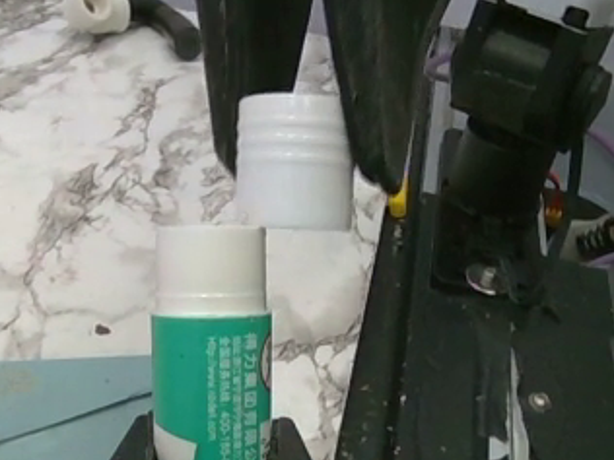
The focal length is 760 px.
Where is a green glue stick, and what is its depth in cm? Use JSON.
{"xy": [212, 319], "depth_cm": 11.5}
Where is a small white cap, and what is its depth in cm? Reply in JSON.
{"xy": [212, 266], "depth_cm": 11.5}
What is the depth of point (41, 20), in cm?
70.5
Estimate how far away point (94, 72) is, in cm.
64.2
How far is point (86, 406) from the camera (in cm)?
38.0
